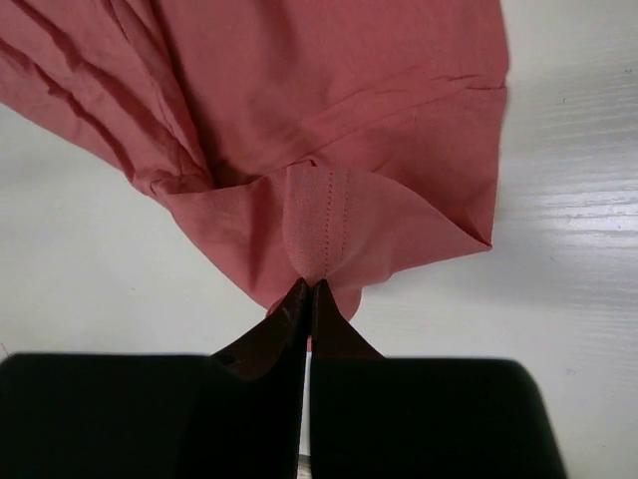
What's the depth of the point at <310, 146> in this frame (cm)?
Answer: The point at <310, 146> sits about 19.6 centimeters away.
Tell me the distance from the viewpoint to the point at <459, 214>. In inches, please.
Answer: 7.2 inches.
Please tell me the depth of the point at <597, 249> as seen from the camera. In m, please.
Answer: It's 0.175 meters away.
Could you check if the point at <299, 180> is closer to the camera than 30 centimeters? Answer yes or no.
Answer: Yes
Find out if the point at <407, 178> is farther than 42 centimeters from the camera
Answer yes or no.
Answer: No
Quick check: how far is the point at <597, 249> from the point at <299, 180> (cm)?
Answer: Approximately 14.1 centimeters.
